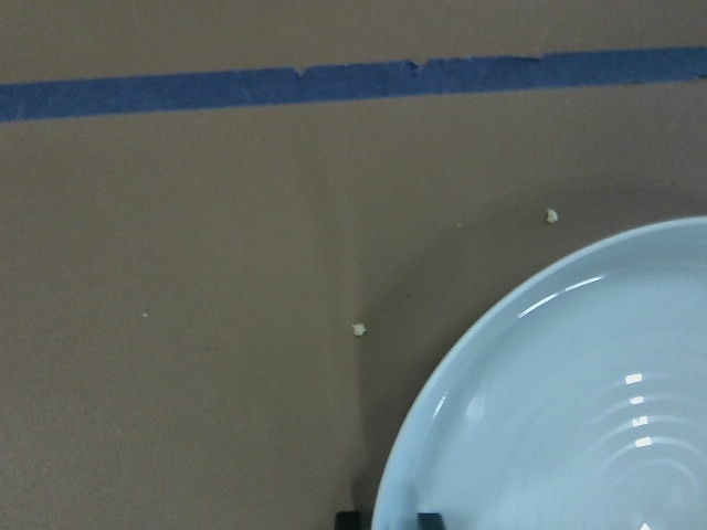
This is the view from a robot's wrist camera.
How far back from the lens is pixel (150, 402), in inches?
approximately 5.8 in
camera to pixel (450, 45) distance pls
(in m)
approximately 0.142 m
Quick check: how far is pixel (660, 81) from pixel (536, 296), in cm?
approximately 7.2 cm
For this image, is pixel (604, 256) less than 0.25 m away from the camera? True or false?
true
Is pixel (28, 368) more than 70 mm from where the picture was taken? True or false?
true
